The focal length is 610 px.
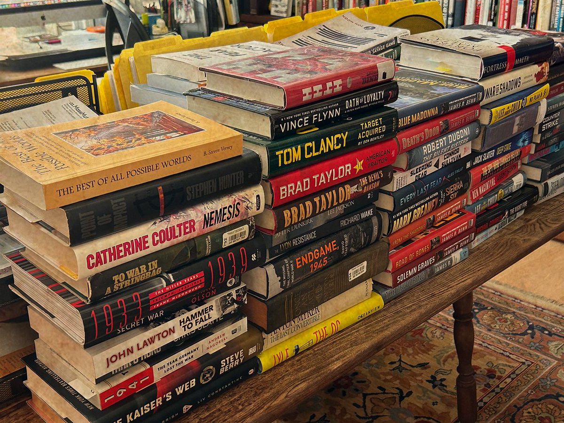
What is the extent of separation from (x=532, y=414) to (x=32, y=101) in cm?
139

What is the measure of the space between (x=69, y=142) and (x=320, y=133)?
11.6 inches

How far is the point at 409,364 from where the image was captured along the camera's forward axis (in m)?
1.77

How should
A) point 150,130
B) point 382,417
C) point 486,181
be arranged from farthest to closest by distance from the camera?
1. point 382,417
2. point 486,181
3. point 150,130

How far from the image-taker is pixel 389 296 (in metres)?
0.94

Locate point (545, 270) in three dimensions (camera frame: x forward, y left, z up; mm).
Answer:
(2240, -970, -215)

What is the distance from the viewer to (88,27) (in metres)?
2.77

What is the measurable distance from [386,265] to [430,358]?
0.98 m

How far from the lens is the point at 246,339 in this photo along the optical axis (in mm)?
751

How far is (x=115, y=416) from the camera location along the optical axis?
63 cm

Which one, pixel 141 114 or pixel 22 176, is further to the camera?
pixel 141 114

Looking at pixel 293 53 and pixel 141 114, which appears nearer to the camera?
pixel 141 114

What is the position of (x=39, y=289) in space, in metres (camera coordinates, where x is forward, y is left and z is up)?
(0.63, 0.25, -0.08)

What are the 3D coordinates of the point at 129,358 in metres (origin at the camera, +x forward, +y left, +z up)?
(0.63, 0.16, -0.15)

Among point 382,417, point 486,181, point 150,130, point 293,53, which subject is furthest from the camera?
point 382,417

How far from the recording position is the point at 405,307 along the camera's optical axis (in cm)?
94

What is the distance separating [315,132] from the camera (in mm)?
753

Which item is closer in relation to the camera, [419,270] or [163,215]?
[163,215]

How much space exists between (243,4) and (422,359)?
2016 mm

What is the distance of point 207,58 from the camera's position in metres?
0.92

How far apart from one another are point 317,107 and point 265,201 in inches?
5.2

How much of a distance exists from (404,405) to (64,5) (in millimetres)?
2057

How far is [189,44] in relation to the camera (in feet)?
3.43
